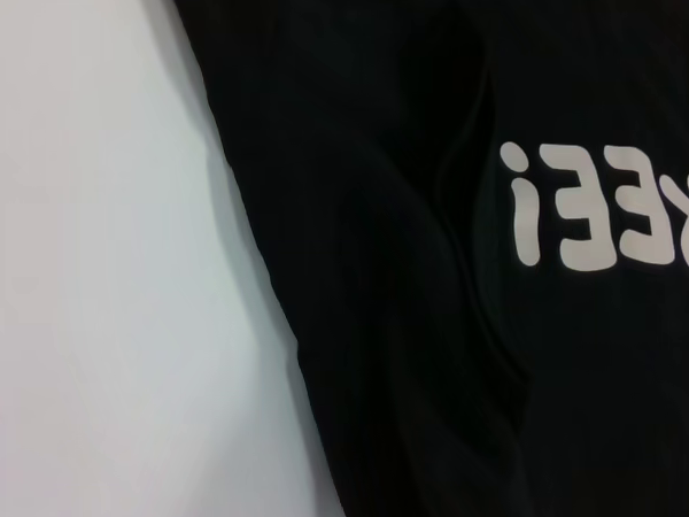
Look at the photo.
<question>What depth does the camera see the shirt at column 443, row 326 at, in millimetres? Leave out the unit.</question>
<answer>208</answer>
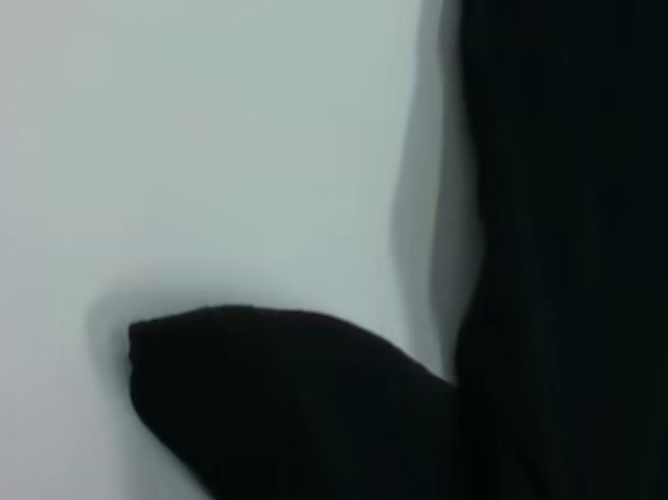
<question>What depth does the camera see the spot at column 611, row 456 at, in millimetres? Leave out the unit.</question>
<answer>268</answer>
